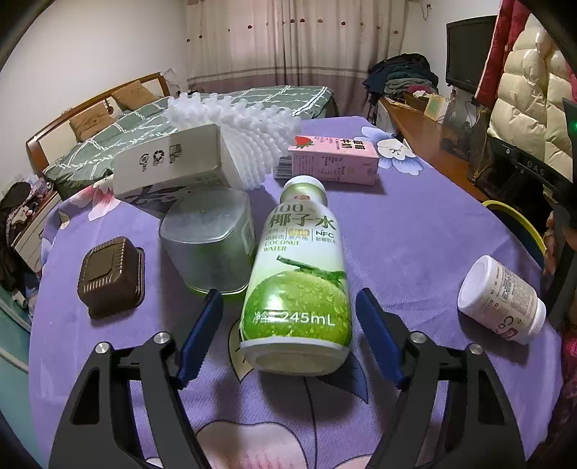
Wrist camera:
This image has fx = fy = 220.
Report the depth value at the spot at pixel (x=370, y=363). Maybe 114 millimetres.
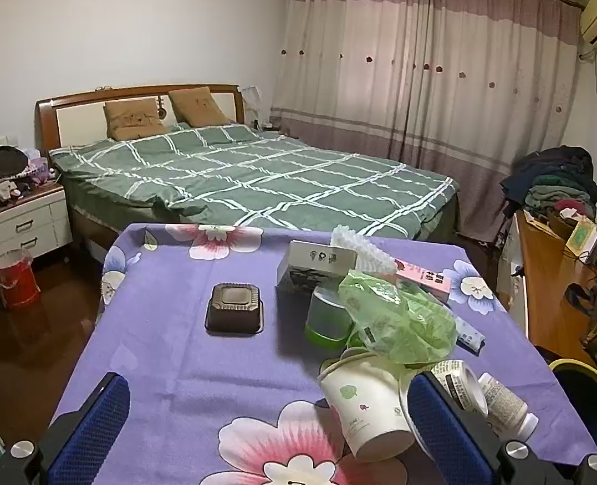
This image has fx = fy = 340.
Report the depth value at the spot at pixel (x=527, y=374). Maybe 362 millimetres.
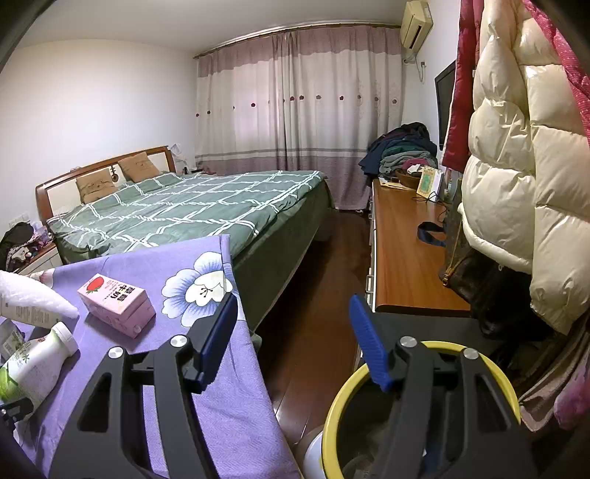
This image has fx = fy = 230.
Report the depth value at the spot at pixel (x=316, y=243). Maybe 2116 millimetres.
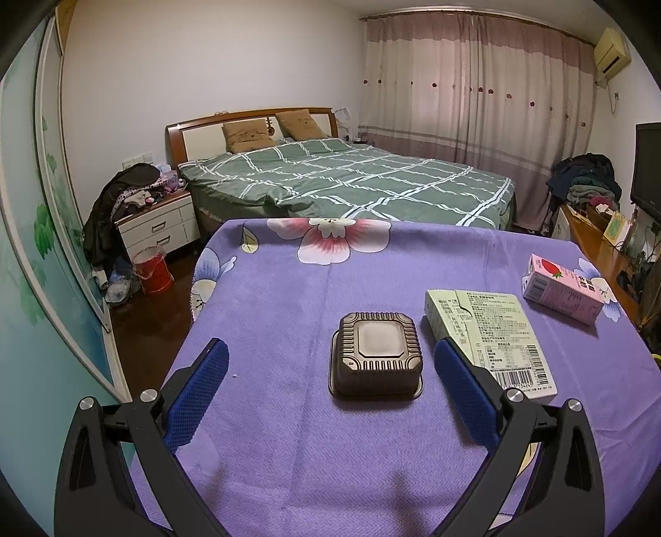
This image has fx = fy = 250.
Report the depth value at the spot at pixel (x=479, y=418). Maybe 62 millimetres.
